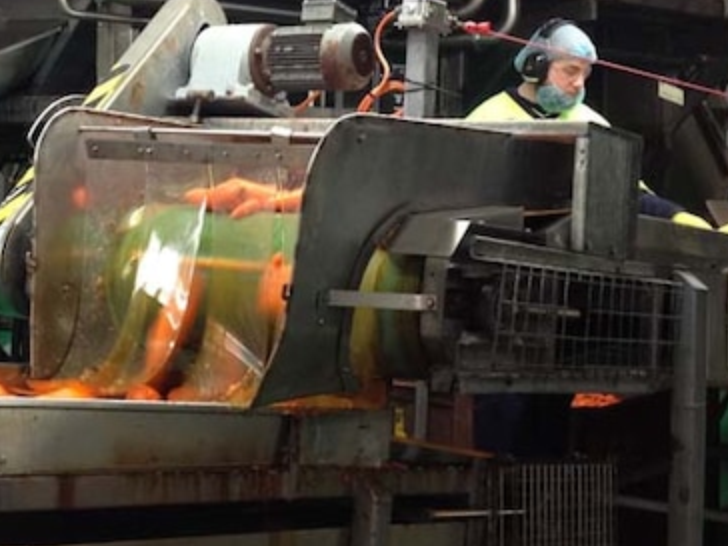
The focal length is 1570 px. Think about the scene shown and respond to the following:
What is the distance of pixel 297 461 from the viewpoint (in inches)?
106

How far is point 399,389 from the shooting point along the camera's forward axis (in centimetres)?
279

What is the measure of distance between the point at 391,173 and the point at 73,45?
12.7 ft

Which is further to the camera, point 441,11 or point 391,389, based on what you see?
point 441,11

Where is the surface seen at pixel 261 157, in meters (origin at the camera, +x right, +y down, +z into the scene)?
(-0.20, -0.22, 3.00)

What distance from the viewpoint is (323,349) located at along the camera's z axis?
8.74 ft

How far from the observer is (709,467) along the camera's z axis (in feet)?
16.2

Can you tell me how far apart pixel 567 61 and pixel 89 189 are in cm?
256

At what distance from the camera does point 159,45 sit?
356cm

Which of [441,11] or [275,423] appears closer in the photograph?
[275,423]

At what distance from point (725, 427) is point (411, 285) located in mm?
4768

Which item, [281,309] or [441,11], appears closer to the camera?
[281,309]

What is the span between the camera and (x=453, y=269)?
2.66m

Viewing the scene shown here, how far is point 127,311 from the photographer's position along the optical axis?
125 inches

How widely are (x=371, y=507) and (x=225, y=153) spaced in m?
0.76

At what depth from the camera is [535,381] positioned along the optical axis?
2.86m

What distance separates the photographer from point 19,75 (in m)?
6.27

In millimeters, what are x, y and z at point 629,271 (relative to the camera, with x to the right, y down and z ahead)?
(508, -5, 3097)

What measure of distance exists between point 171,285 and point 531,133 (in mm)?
759

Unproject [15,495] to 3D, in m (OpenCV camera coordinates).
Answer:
(-0.54, 0.34, 2.41)

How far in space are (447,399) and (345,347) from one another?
80 cm
